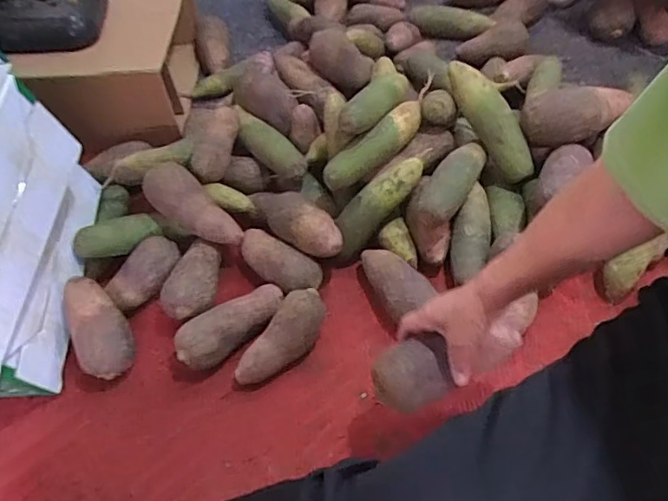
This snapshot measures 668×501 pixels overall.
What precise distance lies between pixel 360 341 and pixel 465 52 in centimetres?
69.4

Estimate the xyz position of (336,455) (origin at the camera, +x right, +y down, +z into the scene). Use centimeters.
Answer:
(0.3, 26.1, 67.2)

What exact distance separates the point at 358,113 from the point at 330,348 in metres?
0.345

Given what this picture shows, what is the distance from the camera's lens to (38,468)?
0.686 metres

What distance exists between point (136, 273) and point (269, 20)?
0.786 meters

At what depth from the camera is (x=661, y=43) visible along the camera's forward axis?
1.100 m

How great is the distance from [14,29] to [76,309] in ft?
1.823

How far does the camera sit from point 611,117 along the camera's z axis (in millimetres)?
794

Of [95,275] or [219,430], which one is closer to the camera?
[219,430]

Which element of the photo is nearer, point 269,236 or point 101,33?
point 269,236

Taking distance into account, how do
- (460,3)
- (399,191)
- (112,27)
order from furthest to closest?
(460,3), (112,27), (399,191)

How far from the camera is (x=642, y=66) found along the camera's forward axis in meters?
1.062

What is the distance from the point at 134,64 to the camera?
1.094m

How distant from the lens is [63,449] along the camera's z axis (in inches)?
27.46

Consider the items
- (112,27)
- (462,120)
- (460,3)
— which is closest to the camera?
(462,120)

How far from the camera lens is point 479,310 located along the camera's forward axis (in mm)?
529

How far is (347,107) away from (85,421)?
57.1cm

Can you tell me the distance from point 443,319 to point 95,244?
0.550 meters

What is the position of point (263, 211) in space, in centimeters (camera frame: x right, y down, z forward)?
(-11.4, -6.4, 85.1)

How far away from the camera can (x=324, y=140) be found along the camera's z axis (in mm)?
859

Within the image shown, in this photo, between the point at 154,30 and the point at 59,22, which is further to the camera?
the point at 154,30

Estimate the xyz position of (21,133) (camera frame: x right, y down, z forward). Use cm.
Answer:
(-38.6, -14.5, 65.3)

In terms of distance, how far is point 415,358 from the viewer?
0.585m
